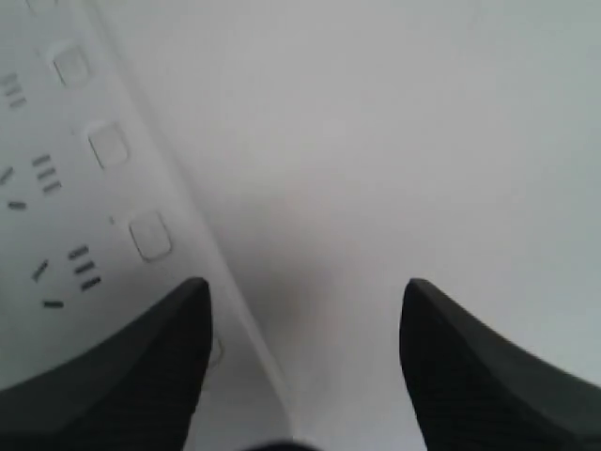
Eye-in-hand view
Query: How far is pixel <291, 34> from where the picture was taken? (Unit: cm)
Result: 22 centimetres
Query: Depth reading at the switch located at <151, 236>? (Unit: cm)
Result: 16 centimetres
Query: How far back from the lens is the power strip located at <66, 216>? (Unit: cm)
Result: 17 centimetres
Query: Tell me the distance between the camera and pixel <383, 319>. (Unit: cm)
Result: 18 centimetres
Query: ok so pixel <466, 109> and pixel <33, 166>, which one is further away from the camera in this shot
Result: pixel <466, 109>
Query: Let me check the distance from the switch located at <151, 236> to pixel <291, 34>. (Unit: cm)
Result: 12 centimetres
